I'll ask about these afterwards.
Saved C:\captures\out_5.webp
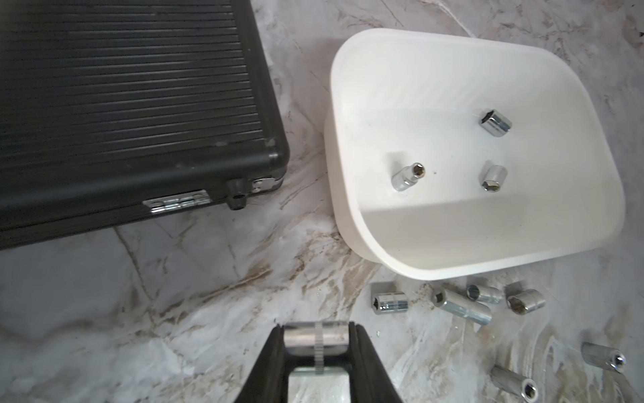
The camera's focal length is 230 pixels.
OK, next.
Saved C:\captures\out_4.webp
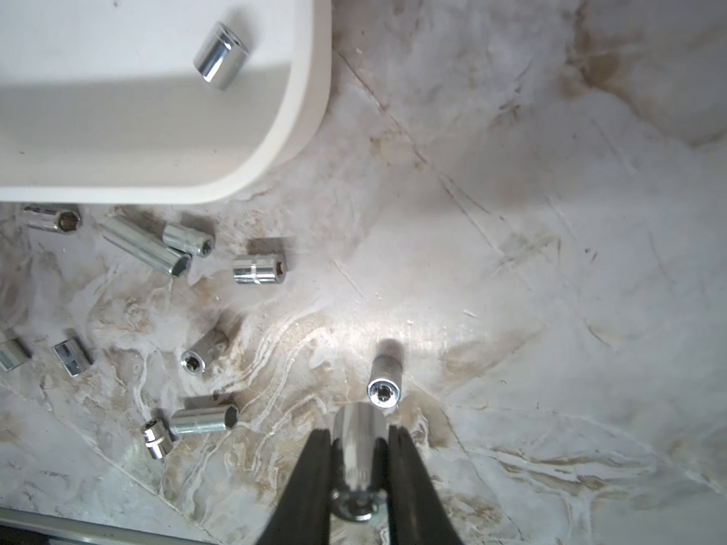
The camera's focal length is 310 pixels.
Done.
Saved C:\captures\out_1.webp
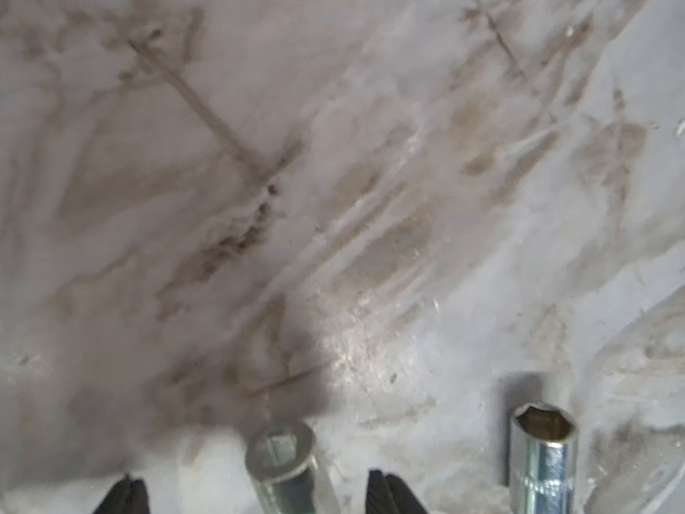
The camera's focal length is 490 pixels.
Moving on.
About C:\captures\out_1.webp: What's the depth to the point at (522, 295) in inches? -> 4.7
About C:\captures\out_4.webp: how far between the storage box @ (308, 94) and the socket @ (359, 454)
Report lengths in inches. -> 3.9
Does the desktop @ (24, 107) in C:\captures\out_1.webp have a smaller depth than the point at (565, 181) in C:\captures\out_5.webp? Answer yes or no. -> yes
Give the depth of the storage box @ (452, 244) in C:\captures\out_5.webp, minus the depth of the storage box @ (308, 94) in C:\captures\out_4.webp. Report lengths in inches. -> 4.6
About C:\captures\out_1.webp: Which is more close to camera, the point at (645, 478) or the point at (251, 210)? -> point at (251, 210)
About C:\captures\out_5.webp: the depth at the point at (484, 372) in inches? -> 7.8
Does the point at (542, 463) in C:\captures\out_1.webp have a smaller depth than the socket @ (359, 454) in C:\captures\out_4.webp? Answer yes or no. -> no
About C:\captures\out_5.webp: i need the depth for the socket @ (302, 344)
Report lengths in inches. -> 3.4
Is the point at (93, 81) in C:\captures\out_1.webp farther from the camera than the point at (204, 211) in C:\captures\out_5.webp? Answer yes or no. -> no
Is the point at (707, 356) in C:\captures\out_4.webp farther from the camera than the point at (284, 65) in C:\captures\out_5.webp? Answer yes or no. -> no
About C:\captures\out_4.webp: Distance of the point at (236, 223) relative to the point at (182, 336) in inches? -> 3.7
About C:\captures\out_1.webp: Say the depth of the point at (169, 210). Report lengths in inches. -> 3.4
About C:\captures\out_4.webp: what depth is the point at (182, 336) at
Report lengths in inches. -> 8.4
